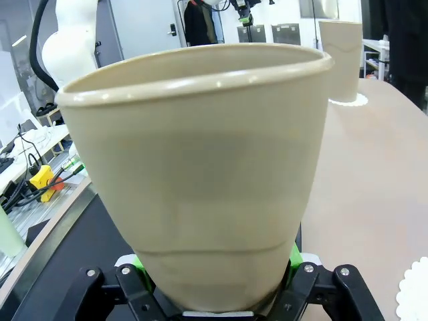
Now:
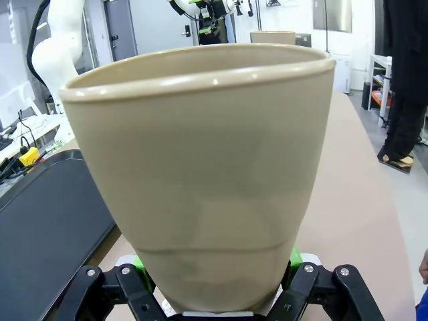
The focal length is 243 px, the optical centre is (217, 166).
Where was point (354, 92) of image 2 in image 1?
hidden
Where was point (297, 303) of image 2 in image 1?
on the gripper
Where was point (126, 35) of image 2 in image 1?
[110, 40]
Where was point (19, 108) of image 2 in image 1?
[18, 121]
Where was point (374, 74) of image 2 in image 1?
[367, 58]
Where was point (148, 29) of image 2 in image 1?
[133, 31]
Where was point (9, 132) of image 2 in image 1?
[6, 150]
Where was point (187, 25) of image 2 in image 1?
[173, 24]
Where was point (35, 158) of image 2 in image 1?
[49, 178]
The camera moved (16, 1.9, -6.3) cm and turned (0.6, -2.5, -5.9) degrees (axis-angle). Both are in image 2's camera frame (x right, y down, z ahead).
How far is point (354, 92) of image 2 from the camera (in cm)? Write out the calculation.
In image 1: hidden, so can't triangulate
Estimated depth ≈ 320.1 cm
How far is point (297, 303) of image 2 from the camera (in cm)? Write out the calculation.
In image 1: it moves with the camera, so can't triangulate
Estimated depth ≈ 7.4 cm
